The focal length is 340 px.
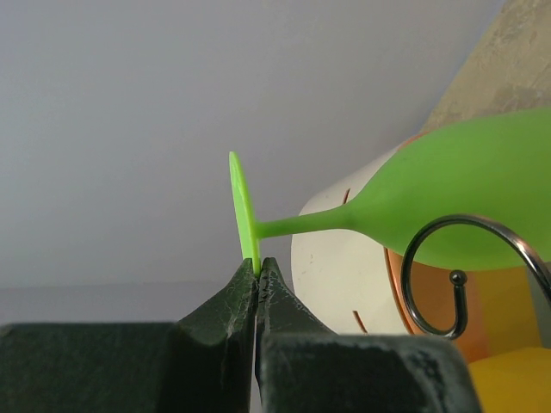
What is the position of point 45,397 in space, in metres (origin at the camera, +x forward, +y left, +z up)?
(0.029, 0.021, -0.017)

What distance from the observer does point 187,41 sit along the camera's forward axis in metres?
0.38

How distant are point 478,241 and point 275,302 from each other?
102mm

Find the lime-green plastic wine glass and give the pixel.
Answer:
(464,206)

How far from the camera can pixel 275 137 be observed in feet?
1.62

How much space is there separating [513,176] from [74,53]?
1.361ft

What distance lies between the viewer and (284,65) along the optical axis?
42.8cm

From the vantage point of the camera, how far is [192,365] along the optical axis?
0.04 m

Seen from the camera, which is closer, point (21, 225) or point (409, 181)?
point (409, 181)

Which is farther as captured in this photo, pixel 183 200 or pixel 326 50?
pixel 183 200

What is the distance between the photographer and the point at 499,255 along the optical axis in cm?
14.5

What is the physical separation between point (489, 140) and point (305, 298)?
0.892 feet

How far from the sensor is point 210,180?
51.3cm

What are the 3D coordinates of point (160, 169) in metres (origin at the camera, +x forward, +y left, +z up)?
(0.475, 0.170, 0.057)

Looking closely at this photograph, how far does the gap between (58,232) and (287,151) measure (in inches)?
14.31

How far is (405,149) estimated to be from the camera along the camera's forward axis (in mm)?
166

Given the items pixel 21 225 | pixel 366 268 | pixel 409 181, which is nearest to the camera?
pixel 409 181

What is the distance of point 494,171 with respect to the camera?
138mm
